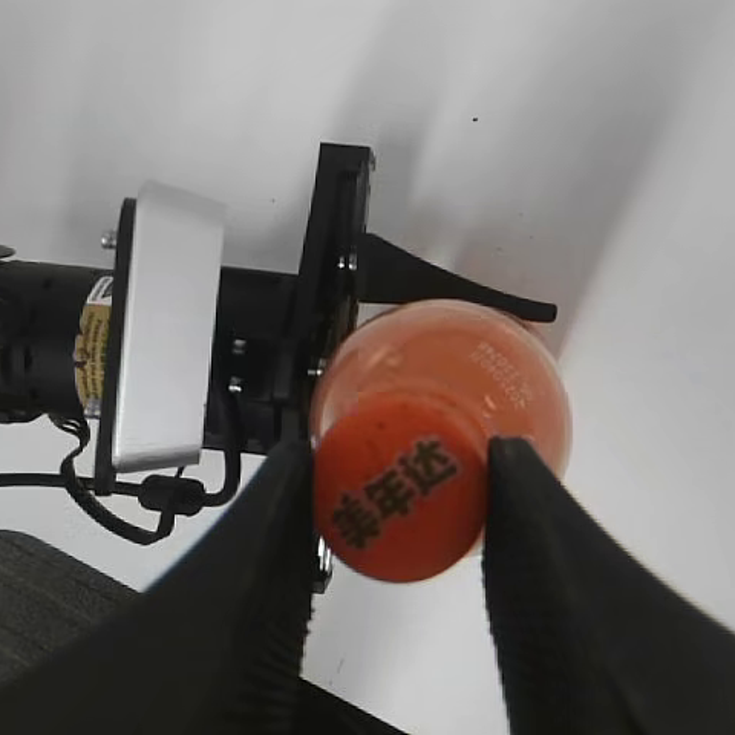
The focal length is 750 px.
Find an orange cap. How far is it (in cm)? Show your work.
Pixel: (398, 463)
Opposite edges: (400, 394), (400, 581)
Span in pixels = 581 - 394 = 187 px
Physical span: about 2.9 cm
Distance = focal length * physical span / span in pixels = 750 * 2.9 / 187 = 11.6 cm
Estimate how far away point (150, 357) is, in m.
0.189
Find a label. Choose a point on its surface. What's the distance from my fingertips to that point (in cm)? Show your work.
Where the fingertips would meet: at (403, 496), depth: about 12.1 cm
Label: at (92, 337), depth: about 25.4 cm
Forward = object depth - fingertip depth = 25.4 - 12.1 = 13.3 cm
Right of the fingertips: about -10.6 cm
Down from the fingertips: about -2.6 cm
Straight-line distance = sqrt(forward^2 + right^2 + down^2) = sqrt(13.3^2 + (-10.6)^2 + (-2.6)^2) = 17.2 cm
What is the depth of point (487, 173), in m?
0.347
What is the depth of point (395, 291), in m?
0.255
